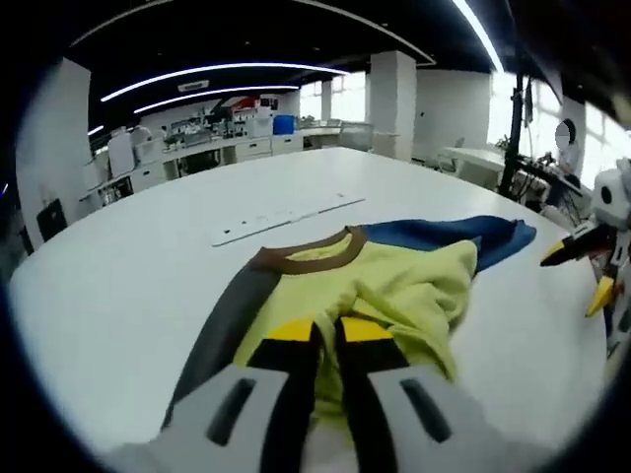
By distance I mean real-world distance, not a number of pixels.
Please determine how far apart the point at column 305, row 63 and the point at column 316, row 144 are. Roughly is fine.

3.2 m.

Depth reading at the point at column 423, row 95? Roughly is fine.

3.9 m.

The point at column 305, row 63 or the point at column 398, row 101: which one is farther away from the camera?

The point at column 305, row 63.

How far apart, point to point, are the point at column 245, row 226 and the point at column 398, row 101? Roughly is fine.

4.4 m.

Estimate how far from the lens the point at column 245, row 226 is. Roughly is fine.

0.3 m.

